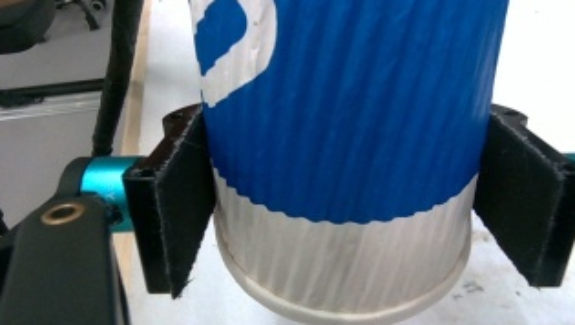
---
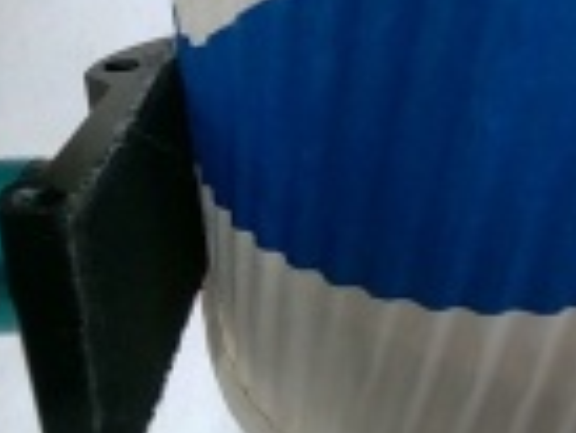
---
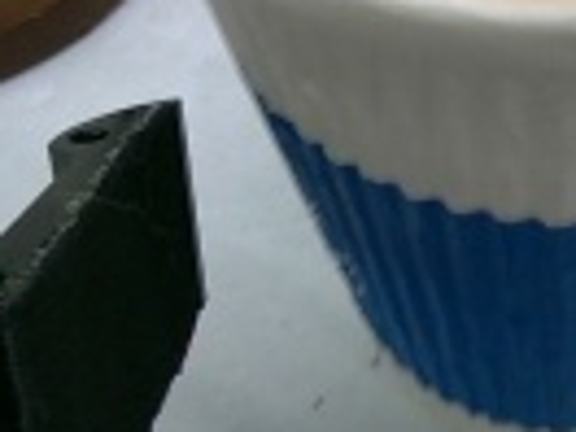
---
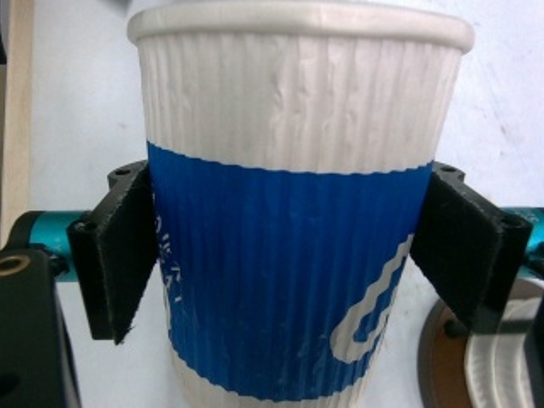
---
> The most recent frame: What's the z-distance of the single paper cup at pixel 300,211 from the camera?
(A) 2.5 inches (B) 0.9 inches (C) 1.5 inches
A
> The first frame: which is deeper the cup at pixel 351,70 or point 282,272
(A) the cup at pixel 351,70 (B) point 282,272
B
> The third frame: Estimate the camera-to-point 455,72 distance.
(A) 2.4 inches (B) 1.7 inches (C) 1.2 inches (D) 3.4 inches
A
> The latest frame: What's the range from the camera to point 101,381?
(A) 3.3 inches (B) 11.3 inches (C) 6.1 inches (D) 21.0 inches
C
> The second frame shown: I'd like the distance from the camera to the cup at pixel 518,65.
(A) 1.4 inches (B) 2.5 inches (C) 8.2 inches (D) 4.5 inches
B
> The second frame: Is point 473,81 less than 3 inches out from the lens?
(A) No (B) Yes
B
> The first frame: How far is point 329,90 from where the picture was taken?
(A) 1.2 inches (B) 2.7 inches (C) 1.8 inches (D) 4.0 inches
B
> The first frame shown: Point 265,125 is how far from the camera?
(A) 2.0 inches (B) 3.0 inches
B
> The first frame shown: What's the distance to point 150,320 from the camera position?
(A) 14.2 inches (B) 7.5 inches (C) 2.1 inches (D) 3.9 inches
B
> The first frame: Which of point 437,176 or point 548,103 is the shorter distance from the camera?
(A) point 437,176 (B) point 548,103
A
